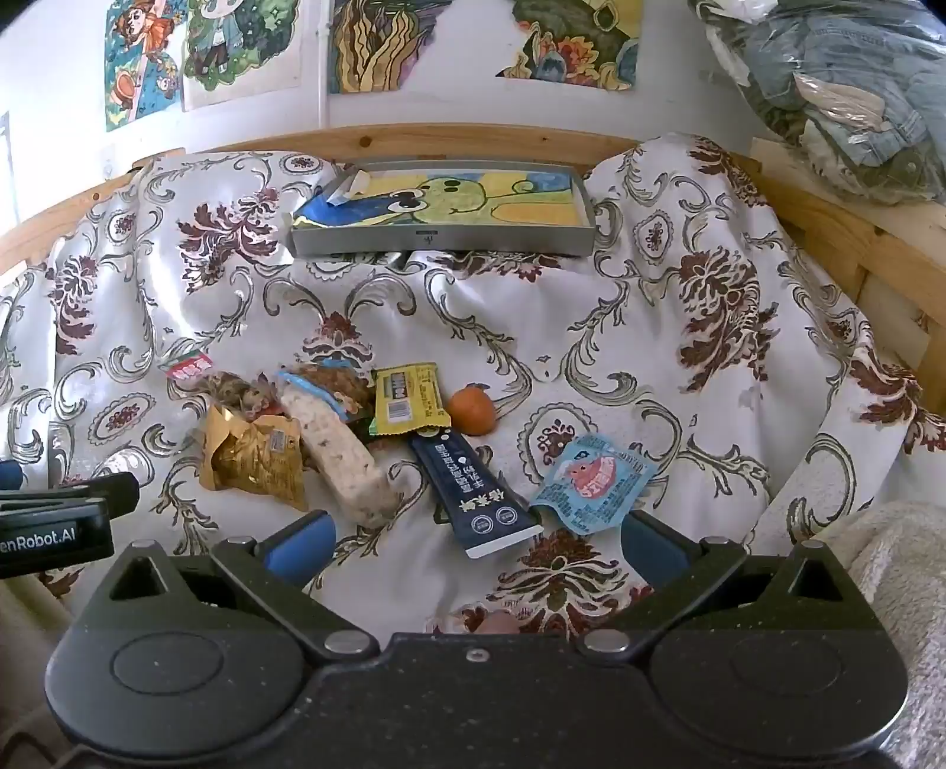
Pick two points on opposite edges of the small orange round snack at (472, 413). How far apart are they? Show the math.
True size ≈ 3.9 cm
Edges: (460, 390), (484, 435)
Size in the image = sqrt((484 - 460)^2 + (435 - 390)^2) = 51 px
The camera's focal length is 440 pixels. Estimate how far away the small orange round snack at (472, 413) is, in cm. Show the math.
Depth = focal length * true size / size in the image = 440 * 3.9 / 51 = 33.6 cm
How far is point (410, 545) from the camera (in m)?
0.253
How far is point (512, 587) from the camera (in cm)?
22.6
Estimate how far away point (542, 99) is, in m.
0.609
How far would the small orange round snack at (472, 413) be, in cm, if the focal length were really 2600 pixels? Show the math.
Depth = focal length * true size / size in the image = 2600 * 3.9 / 51 = 198.8 cm
